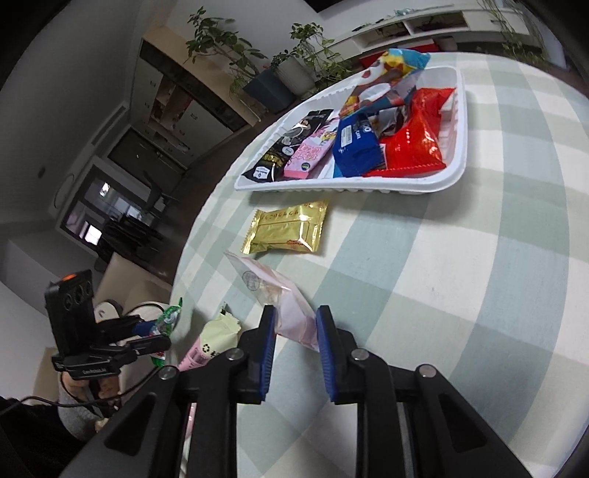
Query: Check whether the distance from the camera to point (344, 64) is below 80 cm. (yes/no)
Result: No.
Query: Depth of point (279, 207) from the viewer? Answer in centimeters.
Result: 25.4 cm.
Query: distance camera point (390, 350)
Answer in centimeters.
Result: 10.8 cm.
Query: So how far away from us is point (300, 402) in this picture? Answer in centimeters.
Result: 12.1 cm.
